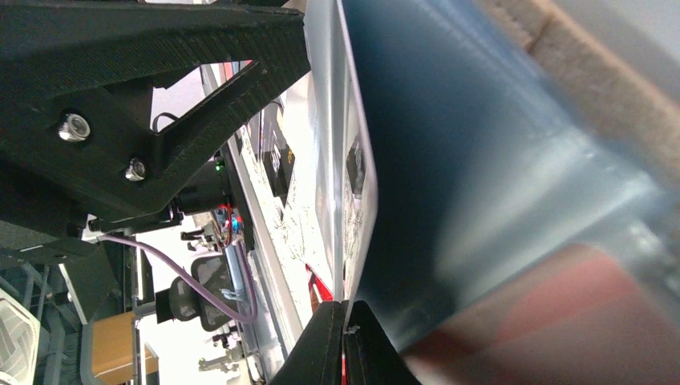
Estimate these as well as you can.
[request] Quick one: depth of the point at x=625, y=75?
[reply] It's 3.7 cm away.
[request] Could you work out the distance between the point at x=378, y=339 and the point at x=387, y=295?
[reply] Looks like 3.5 cm.
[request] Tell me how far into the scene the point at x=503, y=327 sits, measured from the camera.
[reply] 6.1 cm, roughly.
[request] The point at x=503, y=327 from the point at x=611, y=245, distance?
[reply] About 2.6 cm.
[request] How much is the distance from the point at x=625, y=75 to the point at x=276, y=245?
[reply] It's about 25.1 cm.
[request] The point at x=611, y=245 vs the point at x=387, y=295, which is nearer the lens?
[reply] the point at x=611, y=245
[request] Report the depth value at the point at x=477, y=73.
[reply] Roughly 5.3 cm from the viewpoint.
